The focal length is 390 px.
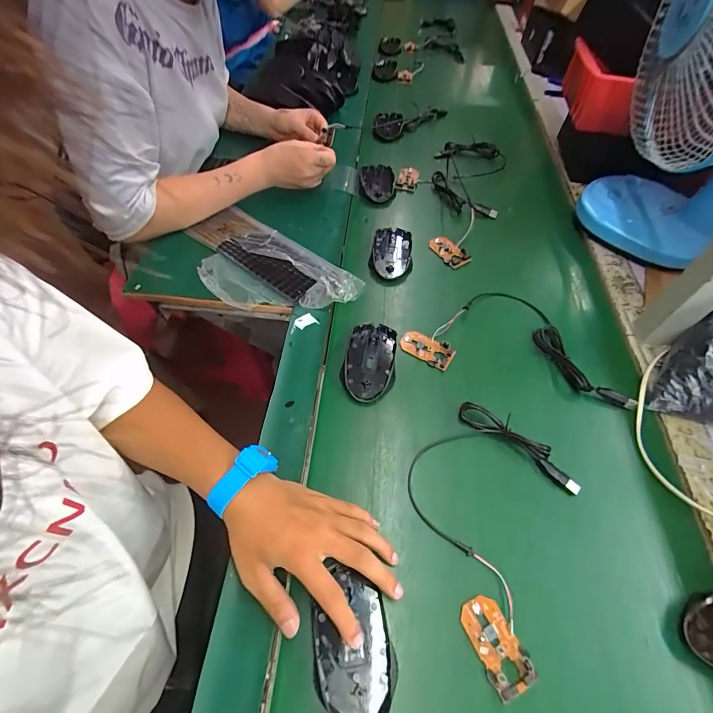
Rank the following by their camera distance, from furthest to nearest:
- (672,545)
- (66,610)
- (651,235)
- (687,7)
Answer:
(651,235)
(687,7)
(672,545)
(66,610)

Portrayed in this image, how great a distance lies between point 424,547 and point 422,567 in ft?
0.06

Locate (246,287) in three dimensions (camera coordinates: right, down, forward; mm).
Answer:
(-154, -97, 541)

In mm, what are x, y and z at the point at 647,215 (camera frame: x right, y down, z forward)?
(463, -224, 613)

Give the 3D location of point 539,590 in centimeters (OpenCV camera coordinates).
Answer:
(17.0, 21.7, 35.8)

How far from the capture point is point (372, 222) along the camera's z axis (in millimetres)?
670

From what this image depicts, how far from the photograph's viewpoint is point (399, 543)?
1.219ft

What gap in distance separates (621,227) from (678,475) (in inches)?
15.83

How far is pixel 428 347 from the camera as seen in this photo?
0.50 m

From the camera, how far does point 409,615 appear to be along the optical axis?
341mm

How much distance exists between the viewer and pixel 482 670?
320 millimetres

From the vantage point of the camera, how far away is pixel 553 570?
0.36 metres

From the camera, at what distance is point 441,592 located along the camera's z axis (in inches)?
13.72

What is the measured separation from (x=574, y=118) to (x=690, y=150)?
318 millimetres

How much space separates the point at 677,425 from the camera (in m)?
0.45

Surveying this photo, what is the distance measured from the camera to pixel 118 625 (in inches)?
13.66

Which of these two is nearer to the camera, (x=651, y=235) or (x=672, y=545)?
(x=672, y=545)

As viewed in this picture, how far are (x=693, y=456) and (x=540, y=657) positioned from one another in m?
0.28

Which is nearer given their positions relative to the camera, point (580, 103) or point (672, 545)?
point (672, 545)

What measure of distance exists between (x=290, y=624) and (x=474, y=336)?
15.49 inches

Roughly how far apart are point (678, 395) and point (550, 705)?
0.35 metres

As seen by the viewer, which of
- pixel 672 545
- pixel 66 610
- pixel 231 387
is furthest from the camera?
pixel 231 387

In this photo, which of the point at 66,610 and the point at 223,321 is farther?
the point at 223,321
